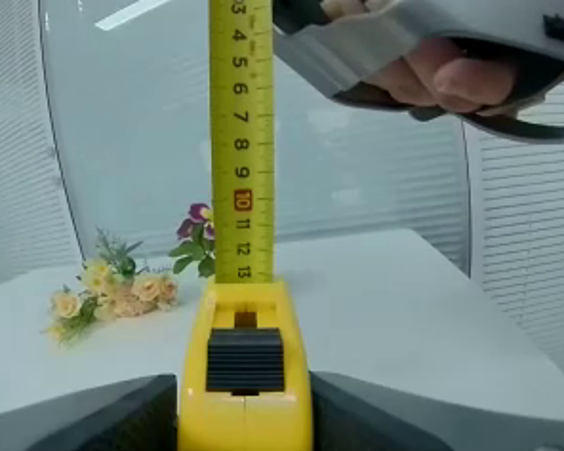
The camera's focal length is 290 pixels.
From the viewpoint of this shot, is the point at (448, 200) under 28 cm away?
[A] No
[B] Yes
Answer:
[A]
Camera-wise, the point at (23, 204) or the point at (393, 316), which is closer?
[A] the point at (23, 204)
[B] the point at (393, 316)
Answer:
[B]
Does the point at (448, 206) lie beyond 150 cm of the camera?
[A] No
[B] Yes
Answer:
[A]
